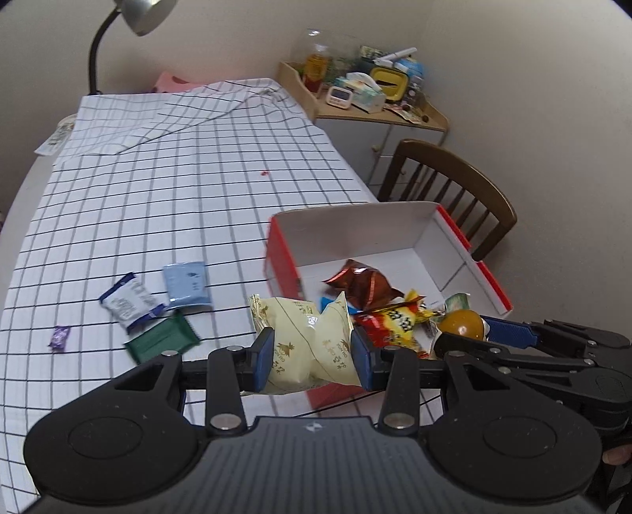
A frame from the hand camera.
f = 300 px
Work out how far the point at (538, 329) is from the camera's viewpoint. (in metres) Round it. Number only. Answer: 0.17
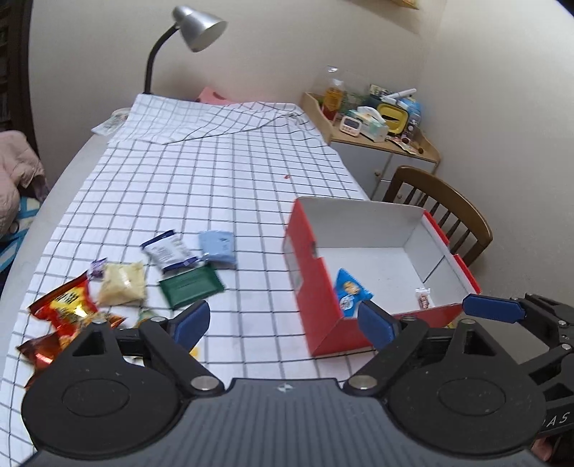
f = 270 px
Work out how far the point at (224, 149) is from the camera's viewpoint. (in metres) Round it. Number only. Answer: 0.71
